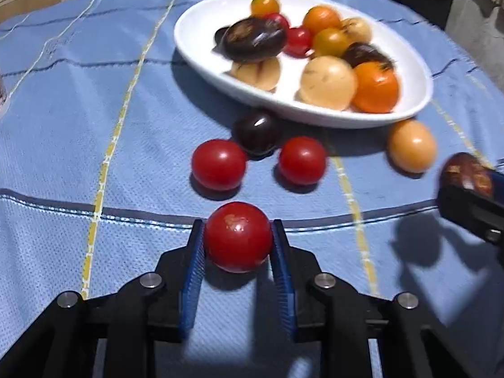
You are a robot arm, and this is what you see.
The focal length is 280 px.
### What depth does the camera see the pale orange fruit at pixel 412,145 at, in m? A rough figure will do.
0.17 meters

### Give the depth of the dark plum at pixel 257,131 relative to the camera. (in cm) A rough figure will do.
17 centimeters

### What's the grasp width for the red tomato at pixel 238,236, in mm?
28 millimeters

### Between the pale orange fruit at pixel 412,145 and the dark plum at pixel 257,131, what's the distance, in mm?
113 millimeters

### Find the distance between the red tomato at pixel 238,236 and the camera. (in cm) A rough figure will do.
10 centimeters

